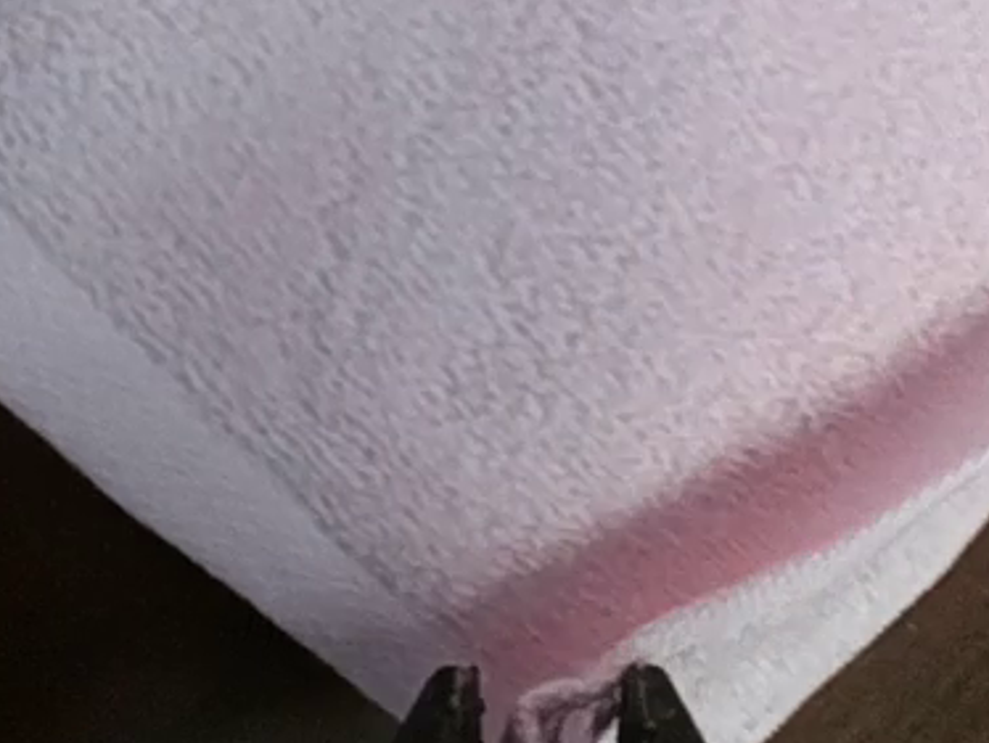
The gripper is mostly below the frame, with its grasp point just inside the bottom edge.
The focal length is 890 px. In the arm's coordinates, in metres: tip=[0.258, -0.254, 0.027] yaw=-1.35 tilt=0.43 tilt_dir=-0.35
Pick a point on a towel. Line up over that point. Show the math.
Towel: pixel (577, 104)
Going straight down, the gripper lands at: (515, 641)
Error right in the picture ≈ 0.007 m
Error up in the picture ≈ 0.069 m
Picture right, in the arm's axes = (cos(yaw), sin(yaw)) = (cos(-1.35), sin(-1.35)) = (0.219, -0.976)
Picture up, in the arm's axes = (-sin(yaw), cos(yaw)) = (0.976, 0.219)
Move = error right × picture right + error up × picture up = 0.007 × (0.219, -0.976) + 0.069 × (0.976, 0.219) = (0.069, 0.008) m
Goal = tip + move = (0.258, -0.254) + (0.069, 0.008) = (0.327, -0.246) m
Length of the move = √(0.069² + 0.008²) = 0.069 m
Lined up before the move (within 0.02 m)? 0.069 ≥ 0.02, so no
